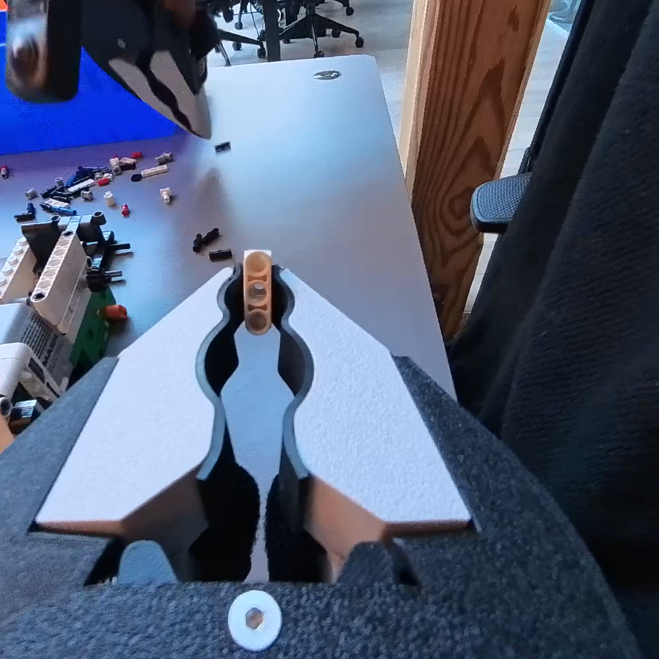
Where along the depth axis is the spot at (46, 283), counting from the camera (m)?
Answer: It's roughly 0.179 metres from the lens.
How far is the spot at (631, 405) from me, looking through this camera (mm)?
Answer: Around 162 millimetres.
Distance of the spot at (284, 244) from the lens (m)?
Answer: The depth is 0.302 metres.
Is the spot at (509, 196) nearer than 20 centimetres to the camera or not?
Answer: no
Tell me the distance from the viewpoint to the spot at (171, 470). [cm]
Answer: Maybe 6.8 centimetres.
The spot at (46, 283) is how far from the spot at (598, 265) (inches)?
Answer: It's about 8.5 inches.
